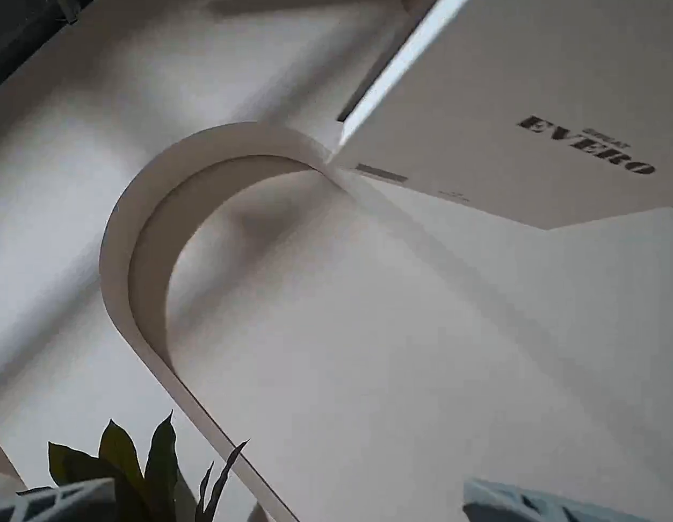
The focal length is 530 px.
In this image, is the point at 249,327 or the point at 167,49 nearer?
the point at 249,327

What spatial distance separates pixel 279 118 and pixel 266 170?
21.0 cm

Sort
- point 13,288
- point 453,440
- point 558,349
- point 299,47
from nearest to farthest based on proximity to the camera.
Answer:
point 558,349, point 453,440, point 13,288, point 299,47

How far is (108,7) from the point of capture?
1.923 metres

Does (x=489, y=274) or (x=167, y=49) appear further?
(x=167, y=49)

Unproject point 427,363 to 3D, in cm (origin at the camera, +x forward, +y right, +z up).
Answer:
(147.4, 26.2, -28.3)

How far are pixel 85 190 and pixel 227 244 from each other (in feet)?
1.581

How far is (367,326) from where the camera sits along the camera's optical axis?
60.47 inches

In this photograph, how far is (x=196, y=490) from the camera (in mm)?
1224

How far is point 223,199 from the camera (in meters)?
1.759

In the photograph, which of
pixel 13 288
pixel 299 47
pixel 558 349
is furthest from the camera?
pixel 299 47

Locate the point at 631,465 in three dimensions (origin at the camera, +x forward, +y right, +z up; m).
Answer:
(1.303, 0.794, -0.523)

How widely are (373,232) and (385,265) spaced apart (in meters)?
0.114

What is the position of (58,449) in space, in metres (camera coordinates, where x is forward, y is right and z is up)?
(0.914, -0.536, -0.353)

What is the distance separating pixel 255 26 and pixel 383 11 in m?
0.422

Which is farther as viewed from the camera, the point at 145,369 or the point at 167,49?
the point at 167,49

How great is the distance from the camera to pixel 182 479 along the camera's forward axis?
1.237m

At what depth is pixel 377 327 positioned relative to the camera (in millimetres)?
1531

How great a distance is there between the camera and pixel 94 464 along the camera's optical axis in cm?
93.6

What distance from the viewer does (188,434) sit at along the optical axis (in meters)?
1.278

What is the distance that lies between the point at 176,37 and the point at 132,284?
0.862 meters

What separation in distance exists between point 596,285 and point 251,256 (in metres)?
0.996

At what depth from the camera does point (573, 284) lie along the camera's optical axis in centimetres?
133.0
